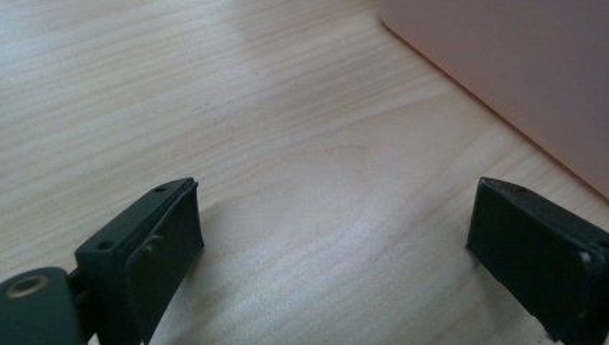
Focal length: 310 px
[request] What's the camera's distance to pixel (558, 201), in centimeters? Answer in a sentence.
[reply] The range from the camera to pixel (558, 201) is 10.7cm.
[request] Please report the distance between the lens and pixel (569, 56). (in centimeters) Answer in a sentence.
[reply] The camera sees pixel (569, 56) at a depth of 8.9cm.
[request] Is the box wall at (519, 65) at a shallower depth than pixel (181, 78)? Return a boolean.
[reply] True
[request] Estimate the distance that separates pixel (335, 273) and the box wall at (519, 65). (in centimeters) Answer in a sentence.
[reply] distance from pixel (335, 273) to the box wall at (519, 65) is roughly 9.0cm
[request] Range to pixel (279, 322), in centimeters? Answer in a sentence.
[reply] In this image, the depth of pixel (279, 322) is roughly 8.9cm.
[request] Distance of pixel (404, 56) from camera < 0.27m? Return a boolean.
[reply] True
